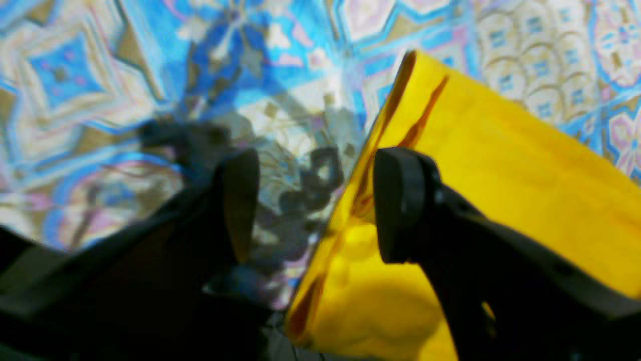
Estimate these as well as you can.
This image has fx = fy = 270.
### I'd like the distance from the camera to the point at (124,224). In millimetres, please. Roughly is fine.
around 139 millimeters

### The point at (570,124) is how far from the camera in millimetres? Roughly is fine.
around 185 millimeters

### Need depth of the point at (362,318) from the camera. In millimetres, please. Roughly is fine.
around 171 millimeters

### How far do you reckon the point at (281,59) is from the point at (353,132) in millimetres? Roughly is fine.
around 54 millimeters

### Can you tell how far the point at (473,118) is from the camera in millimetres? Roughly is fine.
around 167 millimeters

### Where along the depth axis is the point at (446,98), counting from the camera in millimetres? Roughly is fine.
around 159 millimeters

